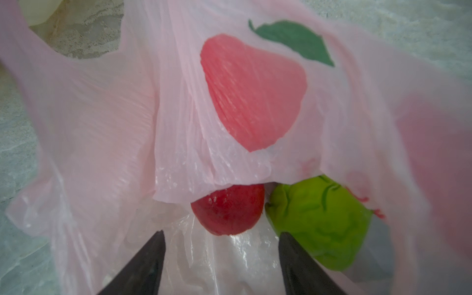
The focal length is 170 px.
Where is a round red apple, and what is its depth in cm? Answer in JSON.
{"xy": [227, 211], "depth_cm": 11.8}
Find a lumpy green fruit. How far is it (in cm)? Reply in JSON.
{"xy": [319, 225], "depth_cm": 11.1}
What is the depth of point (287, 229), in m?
0.120
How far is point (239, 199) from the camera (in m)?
0.119
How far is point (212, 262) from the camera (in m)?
0.165
